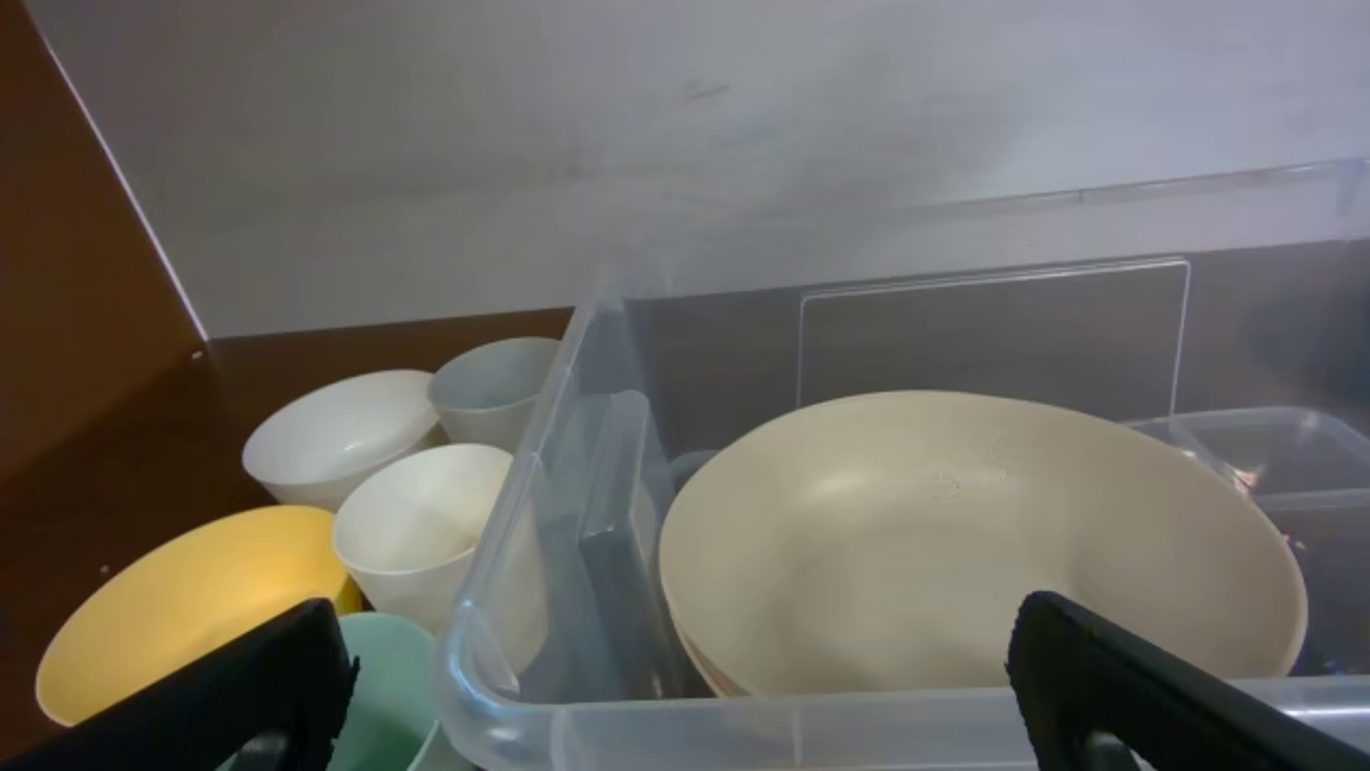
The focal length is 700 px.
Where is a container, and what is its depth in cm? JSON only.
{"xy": [741, 727], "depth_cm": 13.0}
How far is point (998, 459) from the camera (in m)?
0.309
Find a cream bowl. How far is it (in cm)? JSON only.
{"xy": [966, 534], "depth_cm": 30.7}
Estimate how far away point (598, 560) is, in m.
0.225
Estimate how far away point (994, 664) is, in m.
0.256
